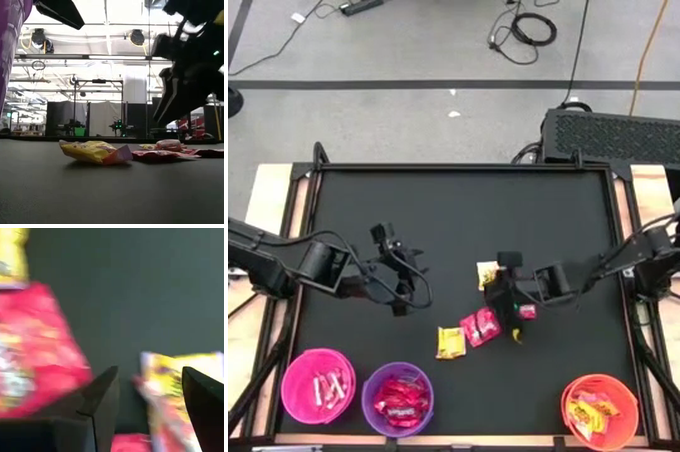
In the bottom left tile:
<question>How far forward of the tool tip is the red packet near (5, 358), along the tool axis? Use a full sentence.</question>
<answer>Only counting the approach direction, the red packet near (5, 358) is forward of the fingertip plane by 25 millimeters.</answer>
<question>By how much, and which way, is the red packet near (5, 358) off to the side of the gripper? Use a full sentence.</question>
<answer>The arm's lateral step to align the jaws with the red packet near (5, 358) is 95 millimeters left.</answer>
